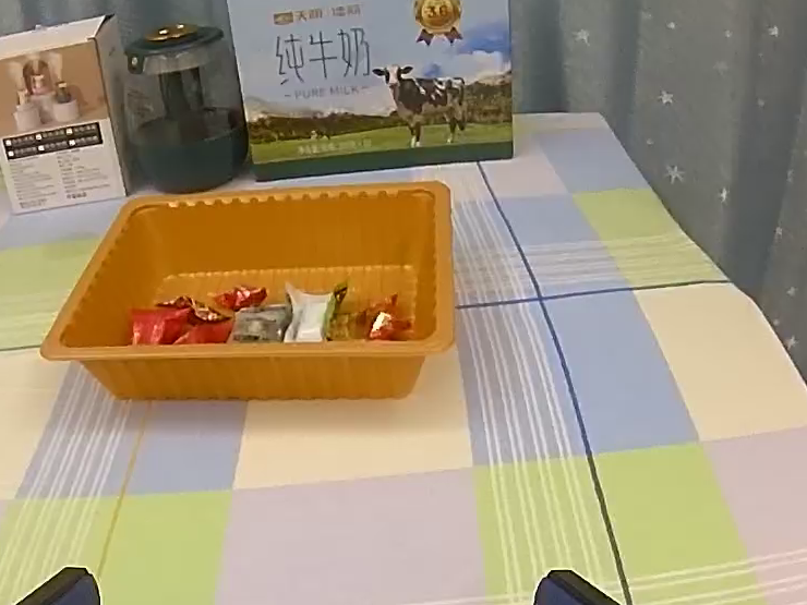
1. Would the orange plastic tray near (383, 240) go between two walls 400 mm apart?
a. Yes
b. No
a. Yes
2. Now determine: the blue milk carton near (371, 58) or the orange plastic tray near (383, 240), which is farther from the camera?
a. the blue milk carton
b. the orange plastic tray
a. the blue milk carton
